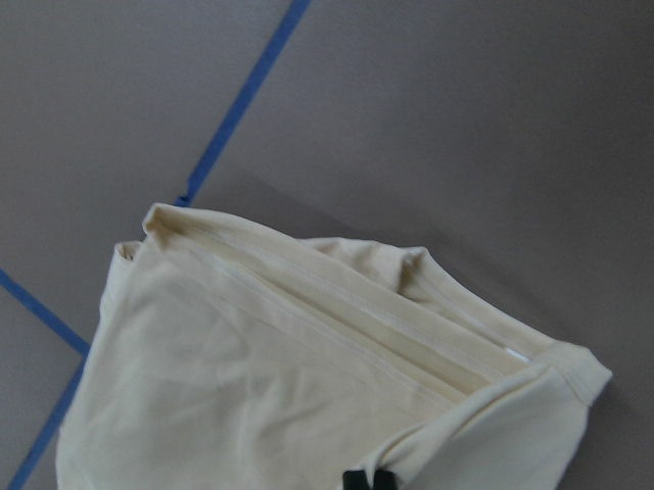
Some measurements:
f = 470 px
depth of the point at x=552, y=247:
9.8in
the point at x=637, y=455 camera distance:
9.4in
camera depth of the point at x=37, y=275:
13.0in
